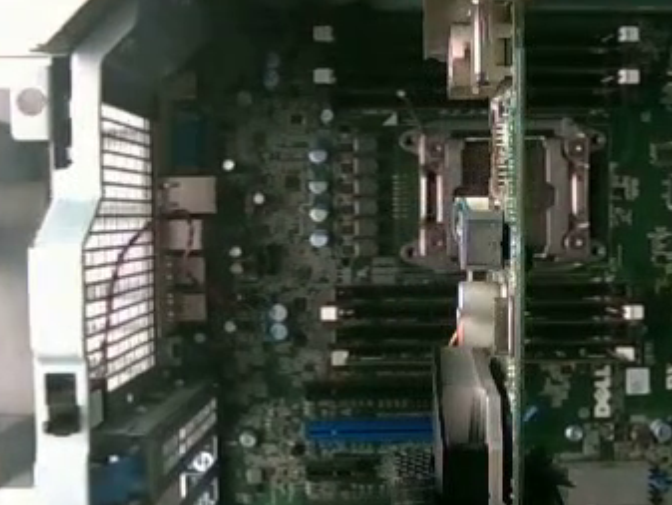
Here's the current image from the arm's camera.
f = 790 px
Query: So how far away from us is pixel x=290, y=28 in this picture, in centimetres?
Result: 39.1
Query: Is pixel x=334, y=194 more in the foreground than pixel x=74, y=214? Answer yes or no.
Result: No.
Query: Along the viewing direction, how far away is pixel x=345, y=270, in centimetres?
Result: 39.7
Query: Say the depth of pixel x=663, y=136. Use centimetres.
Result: 37.8
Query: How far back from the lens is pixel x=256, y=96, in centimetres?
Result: 39.8
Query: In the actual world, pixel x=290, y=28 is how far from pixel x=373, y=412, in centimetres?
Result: 19.5
